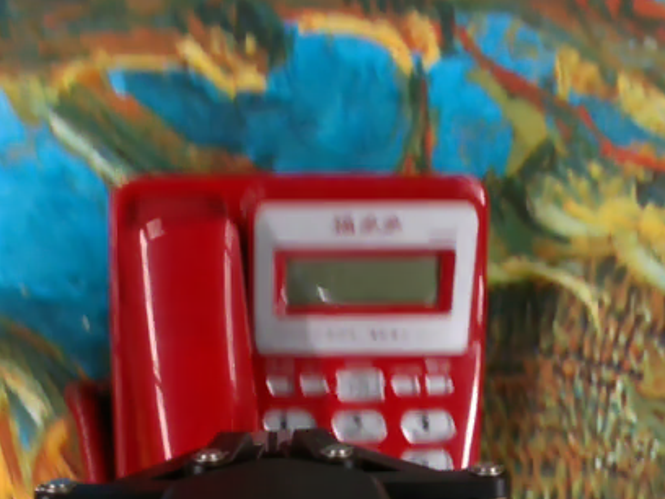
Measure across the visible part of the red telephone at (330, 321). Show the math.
Actual span ≈ 15.8 cm
Edge pixels: (112, 326), (482, 319)
Apparent span = √((482 − 112)² + (326 − 319)²) = 370 px
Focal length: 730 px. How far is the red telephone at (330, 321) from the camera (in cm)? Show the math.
Depth = focal length × actual span / apparent span = 730 × 15.8 / 370 = 31.2 cm
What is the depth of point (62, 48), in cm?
36.5
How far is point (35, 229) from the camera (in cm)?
36.7
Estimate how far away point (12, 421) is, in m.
0.37
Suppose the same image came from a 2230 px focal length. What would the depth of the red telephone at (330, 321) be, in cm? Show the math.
Depth = focal length × actual span / apparent span = 2230 × 15.8 / 370 = 95.2 cm
